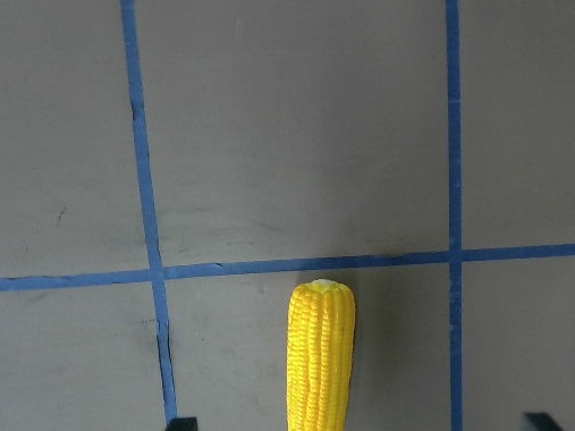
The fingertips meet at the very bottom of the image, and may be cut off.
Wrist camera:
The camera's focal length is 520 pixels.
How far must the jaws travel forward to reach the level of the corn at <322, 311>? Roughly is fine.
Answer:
Still 23 cm.
